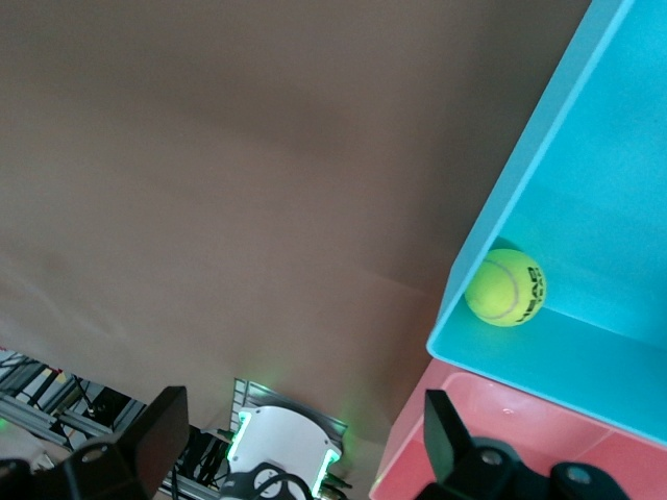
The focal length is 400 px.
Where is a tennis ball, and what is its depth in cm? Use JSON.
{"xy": [505, 294], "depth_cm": 32.3}
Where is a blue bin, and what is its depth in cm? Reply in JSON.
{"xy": [577, 198], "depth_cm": 31.7}
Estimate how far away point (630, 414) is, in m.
0.321
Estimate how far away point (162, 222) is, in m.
0.475
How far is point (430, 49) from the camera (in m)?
0.284
